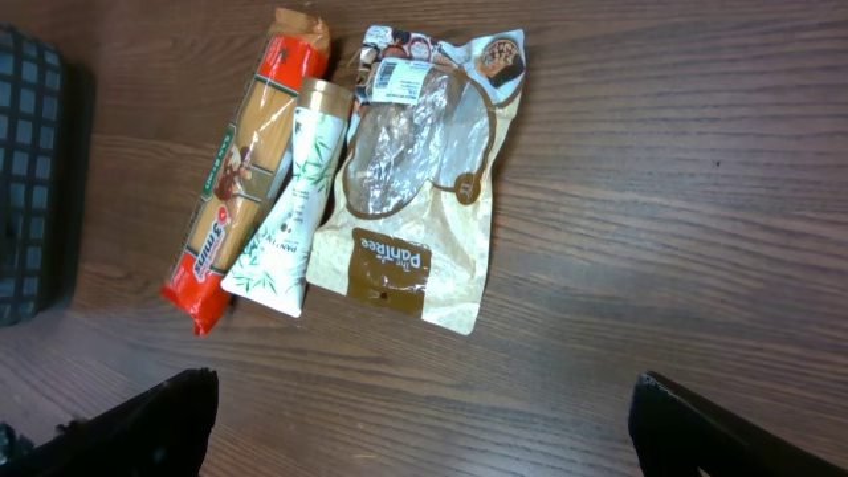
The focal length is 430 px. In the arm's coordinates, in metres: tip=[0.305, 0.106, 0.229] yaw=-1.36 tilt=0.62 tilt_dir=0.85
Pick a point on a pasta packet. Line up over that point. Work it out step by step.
Pasta packet: pixel (399, 257)
Spot straight below the gripper: (549, 303)
Gap right in the picture ≈ -0.114 m
Gap up in the picture ≈ 0.033 m
Picture right, in the arm's axes = (cos(yaw), sin(yaw)) = (cos(-1.36), sin(-1.36)) = (0.209, -0.978)
Picture up, in the arm's axes = (-sin(yaw), cos(yaw)) = (0.978, 0.209)
Move = gap right * picture right + gap up * picture up = -0.114 * (0.209, -0.978) + 0.033 * (0.978, 0.209) = (0.008, 0.118) m
New position = tip + move = (0.305, 0.106) + (0.008, 0.118) = (0.313, 0.224) m
Length of the move = sqrt(0.008^2 + 0.118^2) = 0.118 m
Already lined up (within 0.02 m)? 0.118 >= 0.02, so no
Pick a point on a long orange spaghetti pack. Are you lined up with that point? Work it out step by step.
Long orange spaghetti pack: pixel (252, 164)
Spot straight below the gripper: (549, 303)
Gap right in the picture ≈ -0.231 m
Gap up in the picture ≈ 0.109 m
Picture right, in the arm's axes = (cos(yaw), sin(yaw)) = (cos(-1.36), sin(-1.36)) = (0.209, -0.978)
Picture up, in the arm's axes = (-sin(yaw), cos(yaw)) = (0.978, 0.209)
Move = gap right * picture right + gap up * picture up = -0.231 * (0.209, -0.978) + 0.109 * (0.978, 0.209) = (0.058, 0.249) m
New position = tip + move = (0.305, 0.106) + (0.058, 0.249) = (0.363, 0.355) m
Length of the move = sqrt(0.058^2 + 0.249^2) = 0.256 m
Lined up (within 0.02 m)? 0.256 >= 0.02, so no
